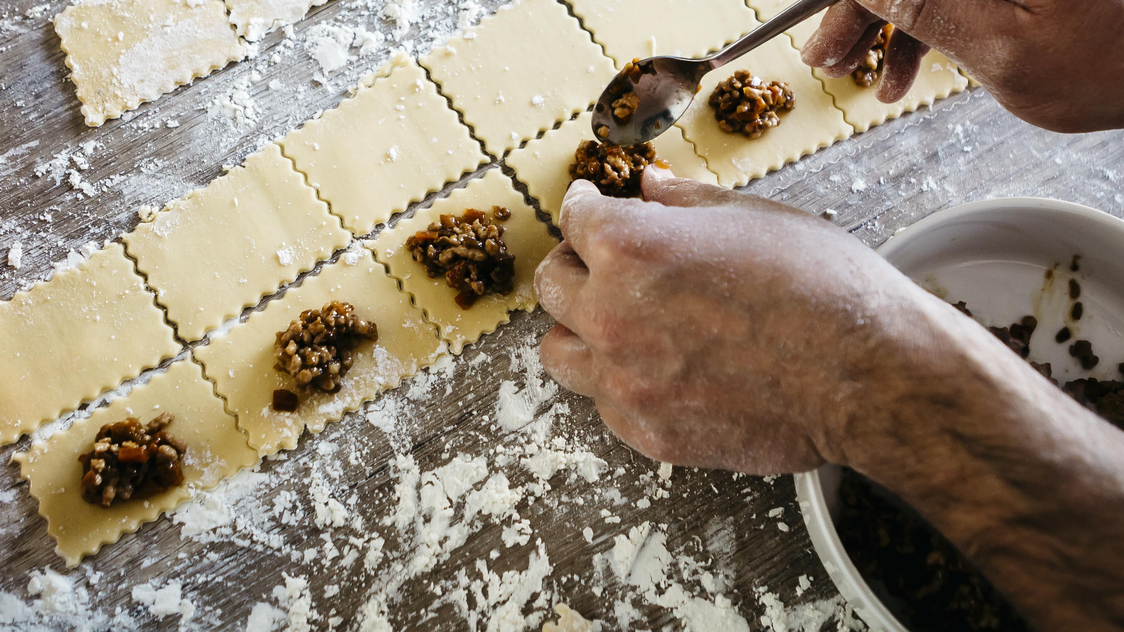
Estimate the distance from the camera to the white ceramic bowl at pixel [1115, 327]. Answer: 414 millimetres
